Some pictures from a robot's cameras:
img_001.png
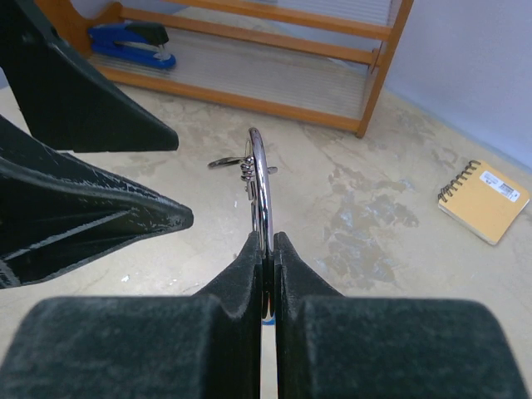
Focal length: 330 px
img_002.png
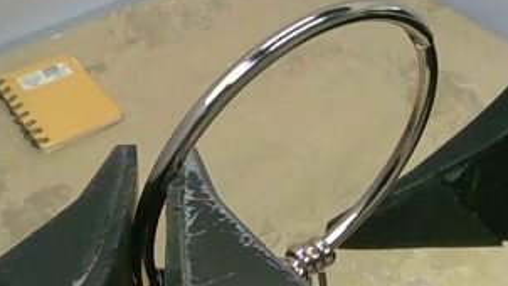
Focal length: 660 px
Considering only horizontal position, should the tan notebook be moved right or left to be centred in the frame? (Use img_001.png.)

Left

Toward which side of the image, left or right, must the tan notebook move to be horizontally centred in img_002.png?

Right

